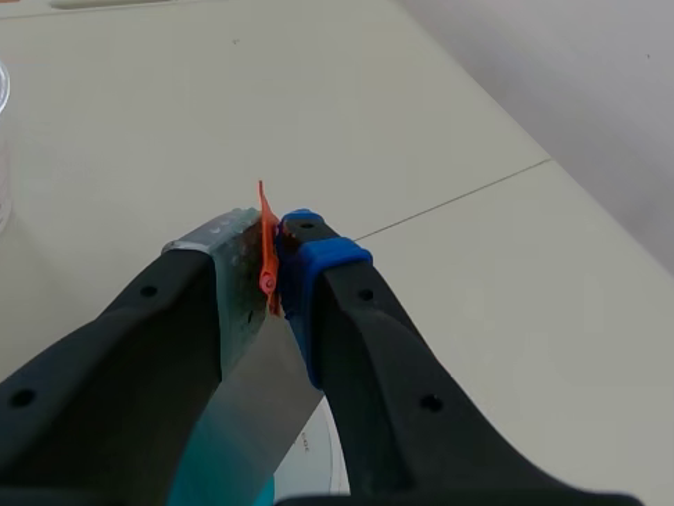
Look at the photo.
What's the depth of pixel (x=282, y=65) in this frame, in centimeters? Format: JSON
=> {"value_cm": 41.6}
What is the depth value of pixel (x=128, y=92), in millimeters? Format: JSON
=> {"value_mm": 351}
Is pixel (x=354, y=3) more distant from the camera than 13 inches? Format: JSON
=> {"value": true}
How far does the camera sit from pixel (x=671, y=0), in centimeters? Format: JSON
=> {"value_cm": 47.1}
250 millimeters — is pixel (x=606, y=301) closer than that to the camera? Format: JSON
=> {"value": false}
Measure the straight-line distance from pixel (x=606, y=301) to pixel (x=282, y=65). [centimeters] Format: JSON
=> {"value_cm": 29.2}
